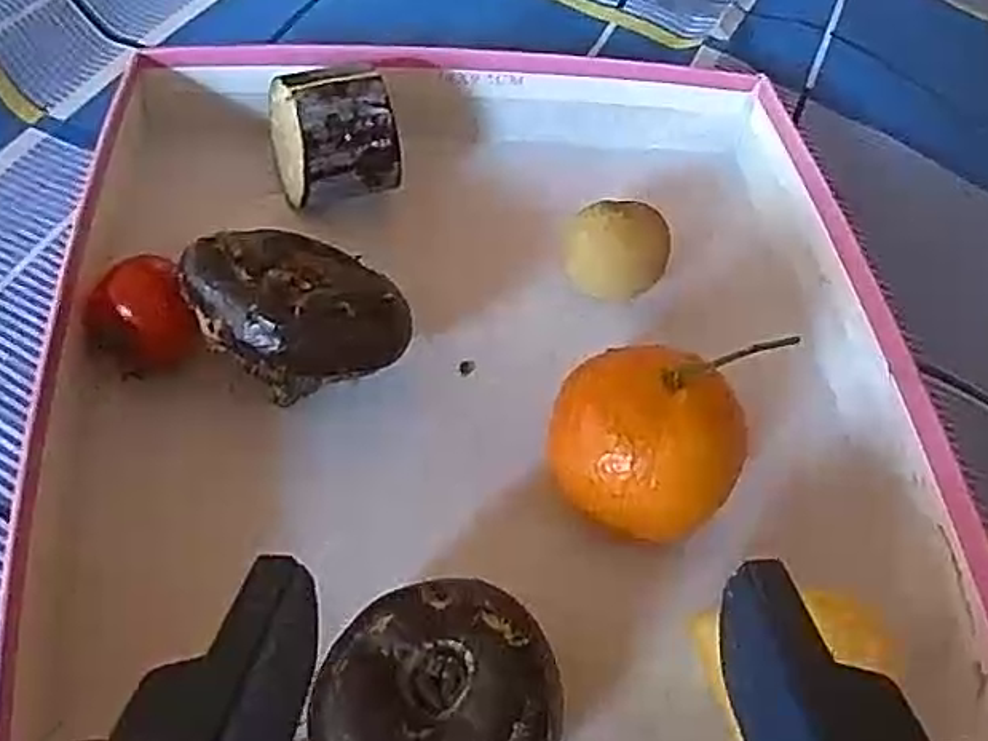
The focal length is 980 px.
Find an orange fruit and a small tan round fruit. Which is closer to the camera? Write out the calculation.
Orange fruit: at (650, 436), depth ≈ 18.9 cm
Small tan round fruit: at (615, 241), depth ≈ 24.1 cm
Compare the depths: 18.9 < 24.1
Answer: orange fruit
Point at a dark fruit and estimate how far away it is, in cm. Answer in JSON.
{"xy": [438, 711], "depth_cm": 15.3}
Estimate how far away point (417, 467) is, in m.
0.212
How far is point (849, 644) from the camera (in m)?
0.167
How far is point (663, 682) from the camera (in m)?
0.187
